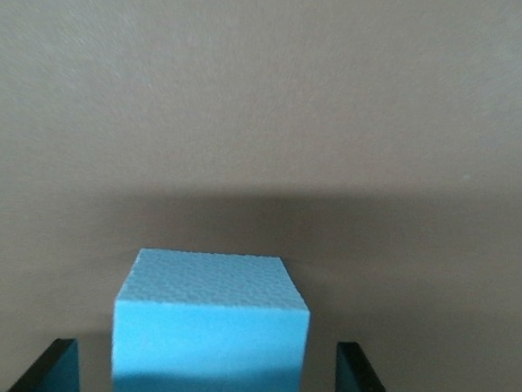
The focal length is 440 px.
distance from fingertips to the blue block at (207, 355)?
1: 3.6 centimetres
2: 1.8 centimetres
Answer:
1
